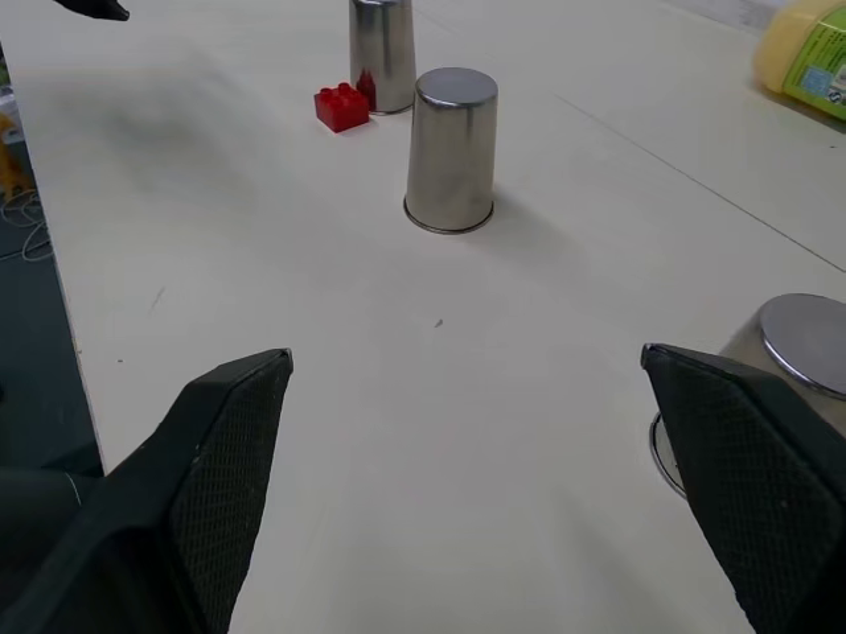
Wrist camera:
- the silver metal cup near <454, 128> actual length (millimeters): 92
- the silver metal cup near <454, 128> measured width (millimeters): 48
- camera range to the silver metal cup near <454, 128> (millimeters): 277
